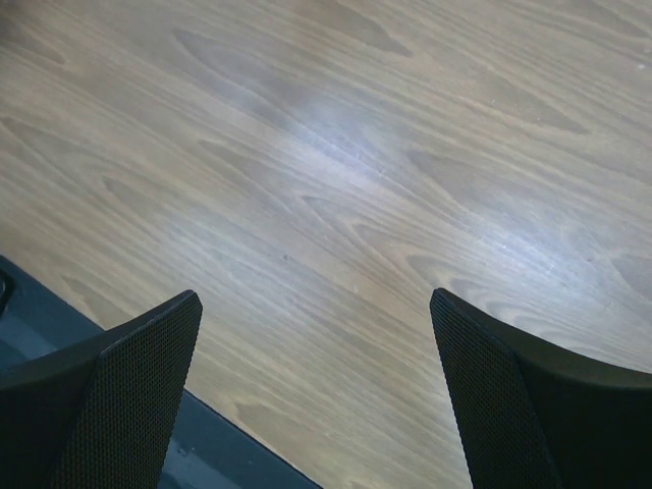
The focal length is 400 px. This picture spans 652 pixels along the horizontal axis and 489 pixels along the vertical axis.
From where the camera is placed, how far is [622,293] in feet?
0.888

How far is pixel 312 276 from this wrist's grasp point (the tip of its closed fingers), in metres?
0.159

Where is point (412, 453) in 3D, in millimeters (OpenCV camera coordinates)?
(62, 152, 295)

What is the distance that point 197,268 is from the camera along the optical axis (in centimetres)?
32.4

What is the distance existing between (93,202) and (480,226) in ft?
1.031

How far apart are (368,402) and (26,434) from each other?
262mm

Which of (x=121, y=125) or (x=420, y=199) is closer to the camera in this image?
(x=420, y=199)

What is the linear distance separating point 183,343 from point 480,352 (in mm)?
93

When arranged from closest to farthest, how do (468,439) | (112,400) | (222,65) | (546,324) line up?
(112,400)
(468,439)
(546,324)
(222,65)

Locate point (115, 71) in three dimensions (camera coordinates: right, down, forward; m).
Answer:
(-0.179, -0.148, 0.337)

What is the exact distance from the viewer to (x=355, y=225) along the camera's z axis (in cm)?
30.2

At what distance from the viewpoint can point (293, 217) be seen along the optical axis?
1.018 ft

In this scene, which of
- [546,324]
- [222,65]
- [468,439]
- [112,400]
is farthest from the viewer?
[222,65]

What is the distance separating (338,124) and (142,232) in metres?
0.183

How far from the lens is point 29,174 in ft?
1.153

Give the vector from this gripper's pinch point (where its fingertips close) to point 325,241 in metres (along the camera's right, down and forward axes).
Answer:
(0.003, -0.023, 0.157)

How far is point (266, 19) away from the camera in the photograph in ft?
1.030

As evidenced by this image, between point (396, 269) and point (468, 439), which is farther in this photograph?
point (396, 269)

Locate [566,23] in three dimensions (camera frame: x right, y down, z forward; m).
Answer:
(0.166, -0.155, 0.276)

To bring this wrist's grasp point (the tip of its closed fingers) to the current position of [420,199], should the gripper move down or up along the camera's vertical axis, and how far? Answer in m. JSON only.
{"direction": "up", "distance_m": 0.054}

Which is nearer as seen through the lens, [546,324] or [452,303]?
[452,303]

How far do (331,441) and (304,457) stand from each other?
26mm

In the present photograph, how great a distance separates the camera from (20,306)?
0.354 m

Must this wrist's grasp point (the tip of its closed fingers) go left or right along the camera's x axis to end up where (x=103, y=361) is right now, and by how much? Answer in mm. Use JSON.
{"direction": "left", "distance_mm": 44}

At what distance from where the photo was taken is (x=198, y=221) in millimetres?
324

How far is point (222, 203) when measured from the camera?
1.050 ft

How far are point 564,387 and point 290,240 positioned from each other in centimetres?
25.6
